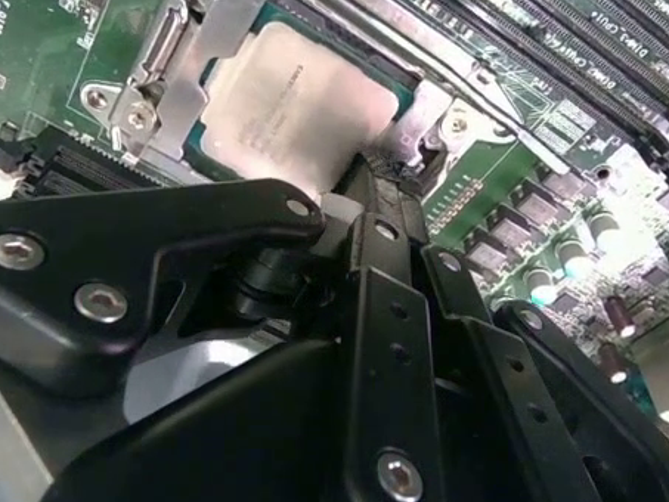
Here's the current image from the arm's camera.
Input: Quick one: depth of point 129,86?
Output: approx. 0.149 metres
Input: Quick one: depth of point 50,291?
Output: approx. 0.067 metres
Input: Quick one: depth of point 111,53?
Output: approx. 0.149 metres
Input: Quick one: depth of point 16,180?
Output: approx. 0.158 metres
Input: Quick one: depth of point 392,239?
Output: approx. 0.122 metres
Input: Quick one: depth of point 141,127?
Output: approx. 0.155 metres
